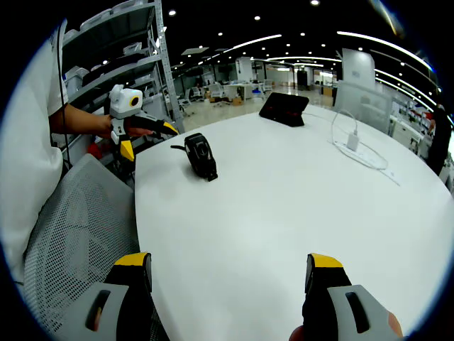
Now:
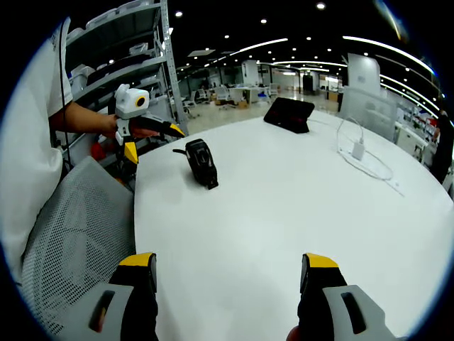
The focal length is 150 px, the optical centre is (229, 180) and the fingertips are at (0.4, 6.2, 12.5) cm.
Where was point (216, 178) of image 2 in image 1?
[215, 170]
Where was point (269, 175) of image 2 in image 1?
[267, 167]
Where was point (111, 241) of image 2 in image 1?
[112, 238]
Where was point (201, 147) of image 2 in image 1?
[200, 140]
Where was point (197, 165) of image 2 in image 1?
[197, 158]
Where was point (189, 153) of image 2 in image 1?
[188, 147]
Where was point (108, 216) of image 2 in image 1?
[109, 213]
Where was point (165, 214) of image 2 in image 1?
[165, 209]
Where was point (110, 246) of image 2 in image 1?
[111, 242]
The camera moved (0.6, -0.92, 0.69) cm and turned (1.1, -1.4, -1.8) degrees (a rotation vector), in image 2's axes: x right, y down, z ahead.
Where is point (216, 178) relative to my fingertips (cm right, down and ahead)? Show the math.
Match in image 1: (215, 170)
Lens distortion: small
Corrected for the turn = (215, 170) rotated by (-1.1, 1.4, 1.8) degrees = (219, 173)
Disparity in y = 173 - 178 = -5 px, too small to triangulate
Depth ≈ 31.1 cm
Right of the camera = (x - centre x) * depth / focal length = (216 - 229) * 31.1 / 150 = -2.7 cm
Down from the camera = (y - centre y) * depth / focal length = (178 - 180) * 31.1 / 150 = -0.4 cm
From the fingertips = (right, down, depth) - fingertips = (-2.7, -0.4, 31.1) - (0.4, 6.2, 12.5) = (-3.1, -6.6, 18.6) cm
If I closed now, would that point be between the fingertips? no
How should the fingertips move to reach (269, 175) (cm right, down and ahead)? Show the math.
Match in image 1: (267, 167)
Lens distortion: small
Corrected for the turn = (267, 167) rotated by (-1.1, 1.4, 1.8) degrees = (271, 171)
Disparity in y = 171 - 175 = -4 px, too small to triangulate
Depth ≈ 30.9 cm
Right of the camera ≈ 8.6 cm
Down from the camera ≈ -0.9 cm
From the fingertips = (right, down, depth) - fingertips = (8.6, -0.9, 30.9) - (0.4, 6.2, 12.5) = (8.2, -7.1, 18.4) cm
If I closed now, would that point be between the fingertips? no
